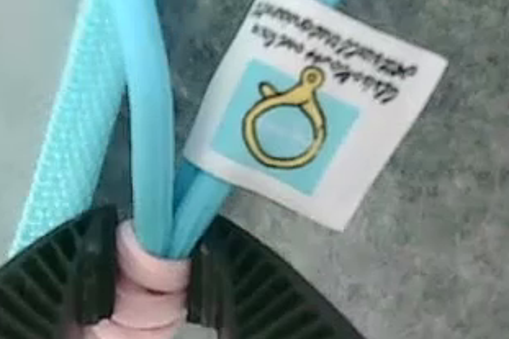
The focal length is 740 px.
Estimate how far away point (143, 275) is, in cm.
12.0
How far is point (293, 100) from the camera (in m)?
0.115
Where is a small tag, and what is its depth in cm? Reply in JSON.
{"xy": [315, 130], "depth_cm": 11.7}
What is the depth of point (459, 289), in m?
0.147
